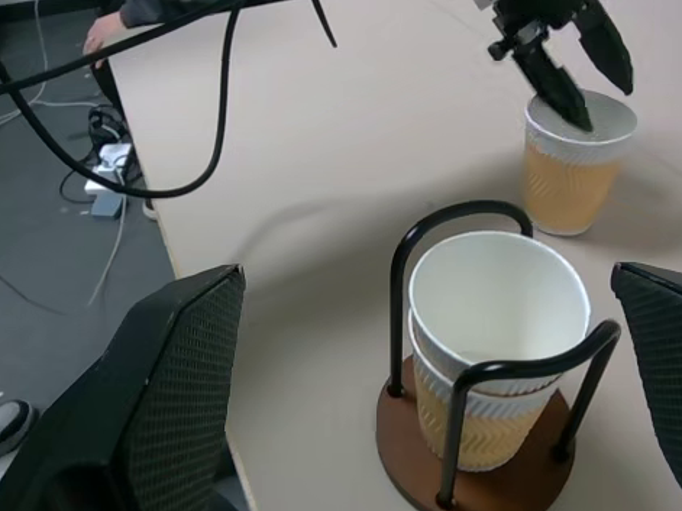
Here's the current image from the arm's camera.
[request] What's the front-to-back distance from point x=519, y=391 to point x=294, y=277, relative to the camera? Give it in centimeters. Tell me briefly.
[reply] 17.0 centimeters more distance.
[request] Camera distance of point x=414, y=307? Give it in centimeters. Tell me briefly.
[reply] Maybe 22.9 centimeters.
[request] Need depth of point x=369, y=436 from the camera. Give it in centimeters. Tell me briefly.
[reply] Estimated at 30.3 centimeters.
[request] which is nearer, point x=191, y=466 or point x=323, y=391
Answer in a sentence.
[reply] Point x=191, y=466 is closer to the camera.
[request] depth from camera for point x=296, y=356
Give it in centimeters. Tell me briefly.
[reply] 33.9 centimeters.
